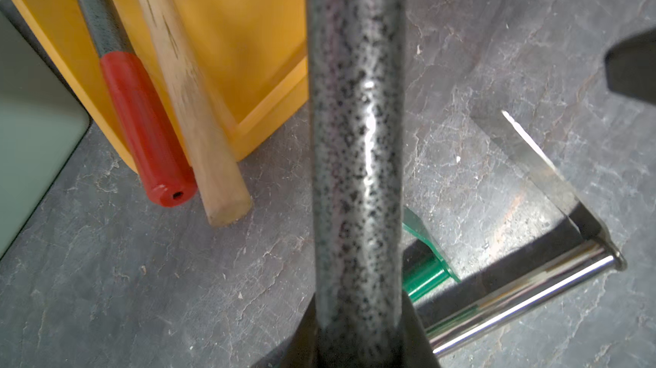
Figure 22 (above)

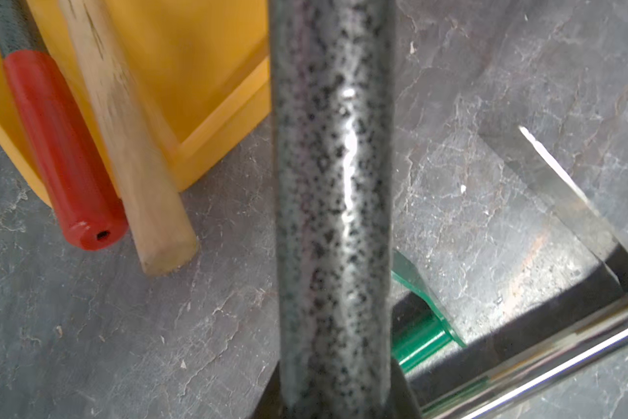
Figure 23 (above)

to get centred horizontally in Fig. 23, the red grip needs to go right.
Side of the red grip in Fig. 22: left.
